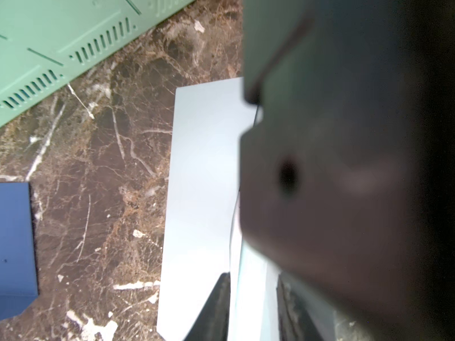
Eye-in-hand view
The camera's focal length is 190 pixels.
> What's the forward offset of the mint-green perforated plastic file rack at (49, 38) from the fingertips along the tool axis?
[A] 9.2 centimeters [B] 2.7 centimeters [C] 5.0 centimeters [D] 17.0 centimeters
A
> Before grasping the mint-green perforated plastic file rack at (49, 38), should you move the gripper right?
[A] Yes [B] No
B
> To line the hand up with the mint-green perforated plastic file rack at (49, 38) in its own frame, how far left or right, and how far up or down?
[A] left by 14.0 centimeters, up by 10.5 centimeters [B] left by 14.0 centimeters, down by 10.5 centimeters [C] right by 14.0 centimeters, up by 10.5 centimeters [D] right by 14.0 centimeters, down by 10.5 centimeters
A
